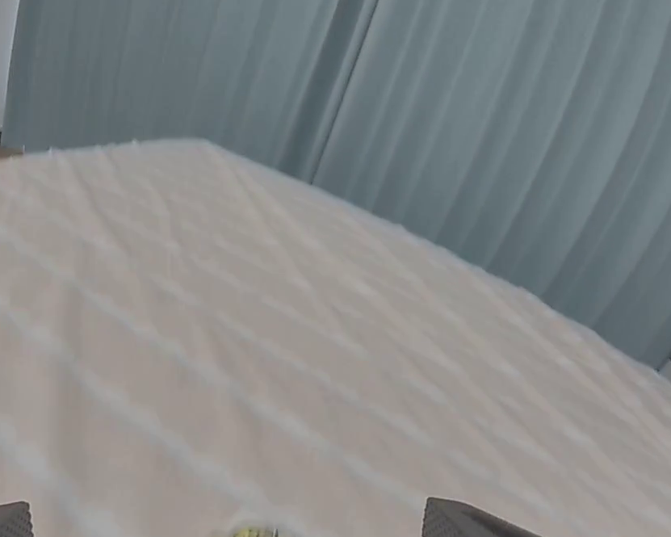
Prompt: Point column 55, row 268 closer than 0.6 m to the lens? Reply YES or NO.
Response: YES

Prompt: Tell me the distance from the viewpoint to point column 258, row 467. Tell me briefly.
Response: Maybe 0.253 m.

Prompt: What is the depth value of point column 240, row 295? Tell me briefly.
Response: Depth: 0.441 m.

